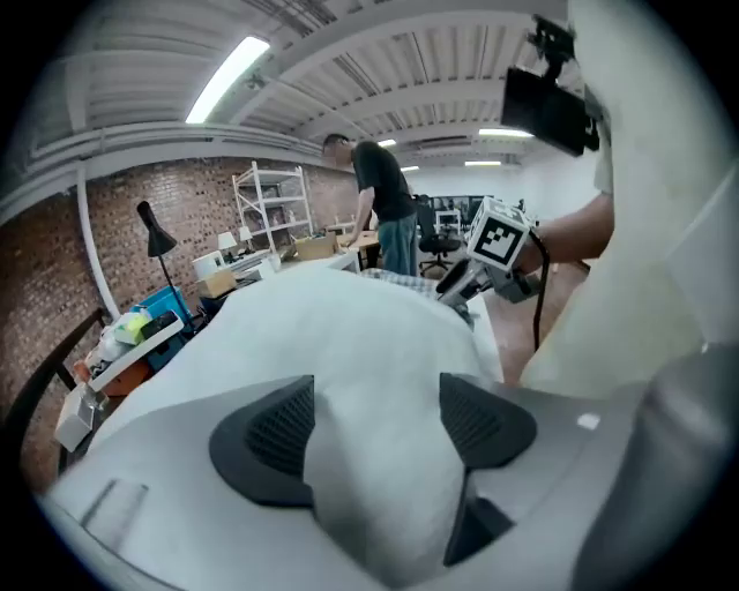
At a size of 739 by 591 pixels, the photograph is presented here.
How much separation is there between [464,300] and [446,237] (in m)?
2.49

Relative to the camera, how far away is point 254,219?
250.8 centimetres

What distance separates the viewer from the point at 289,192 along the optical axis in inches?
122.04

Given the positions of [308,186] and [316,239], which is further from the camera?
[308,186]

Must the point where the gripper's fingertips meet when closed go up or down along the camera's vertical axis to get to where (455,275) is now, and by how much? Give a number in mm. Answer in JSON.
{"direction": "up", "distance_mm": 83}

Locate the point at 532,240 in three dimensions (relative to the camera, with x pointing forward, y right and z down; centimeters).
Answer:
(19.2, 22.3, -7.1)

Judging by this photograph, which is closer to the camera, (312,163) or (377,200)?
(377,200)

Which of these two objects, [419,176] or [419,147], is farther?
[419,176]

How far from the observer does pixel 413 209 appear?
3.997 ft

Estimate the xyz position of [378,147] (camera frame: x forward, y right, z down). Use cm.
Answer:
(97.4, 2.3, -96.2)

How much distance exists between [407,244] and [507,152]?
214.25 inches

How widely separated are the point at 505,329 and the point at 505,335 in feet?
0.29

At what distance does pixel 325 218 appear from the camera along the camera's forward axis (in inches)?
165.14

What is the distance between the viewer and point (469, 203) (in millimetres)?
4912

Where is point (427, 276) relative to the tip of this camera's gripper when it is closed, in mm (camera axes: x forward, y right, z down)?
(2468, 796, -275)

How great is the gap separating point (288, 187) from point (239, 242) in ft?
5.16

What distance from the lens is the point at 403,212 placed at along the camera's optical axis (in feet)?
3.85

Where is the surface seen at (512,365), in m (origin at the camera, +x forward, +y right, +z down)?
(1.103, 1.076, 0.584)

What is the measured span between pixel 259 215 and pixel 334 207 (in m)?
2.31

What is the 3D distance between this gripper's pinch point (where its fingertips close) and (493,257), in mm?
199

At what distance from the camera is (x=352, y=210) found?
5283 mm

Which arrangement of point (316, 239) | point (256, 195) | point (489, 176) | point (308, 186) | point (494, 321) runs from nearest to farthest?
point (316, 239), point (494, 321), point (256, 195), point (308, 186), point (489, 176)

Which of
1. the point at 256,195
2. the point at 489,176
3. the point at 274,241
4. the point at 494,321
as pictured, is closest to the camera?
the point at 494,321

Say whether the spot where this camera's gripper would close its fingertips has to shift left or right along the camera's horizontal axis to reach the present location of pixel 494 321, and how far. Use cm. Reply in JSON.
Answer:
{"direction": "right", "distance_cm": 121.4}

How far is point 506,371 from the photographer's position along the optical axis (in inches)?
42.40

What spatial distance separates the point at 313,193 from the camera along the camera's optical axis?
3.71m

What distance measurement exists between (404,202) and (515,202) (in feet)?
19.01
